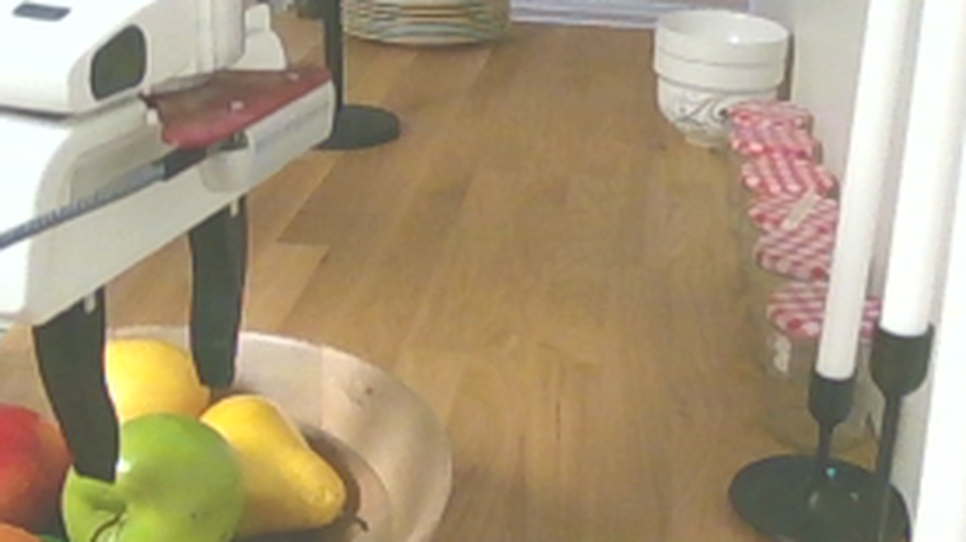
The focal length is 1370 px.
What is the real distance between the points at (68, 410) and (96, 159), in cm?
11.3
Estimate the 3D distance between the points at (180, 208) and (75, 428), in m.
0.100
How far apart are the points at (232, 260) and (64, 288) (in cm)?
12.9
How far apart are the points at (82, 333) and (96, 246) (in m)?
0.038
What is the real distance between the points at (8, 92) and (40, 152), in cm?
2.3
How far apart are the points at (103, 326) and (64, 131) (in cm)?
10.1
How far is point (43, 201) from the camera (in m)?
0.484
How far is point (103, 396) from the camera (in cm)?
55.9
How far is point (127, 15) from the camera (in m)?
0.498
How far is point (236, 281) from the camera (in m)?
0.643
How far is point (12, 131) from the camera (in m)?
0.480
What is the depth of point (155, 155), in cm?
55.3
